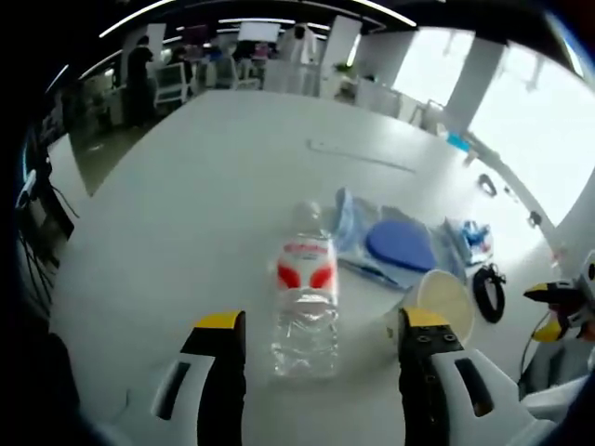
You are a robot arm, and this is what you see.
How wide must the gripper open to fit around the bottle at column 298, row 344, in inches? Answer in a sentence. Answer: The estimated width of the bottle at column 298, row 344 is 1.8 in.
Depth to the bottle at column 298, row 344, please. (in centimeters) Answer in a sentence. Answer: The bottle at column 298, row 344 appears at a camera distance of 15.6 cm.
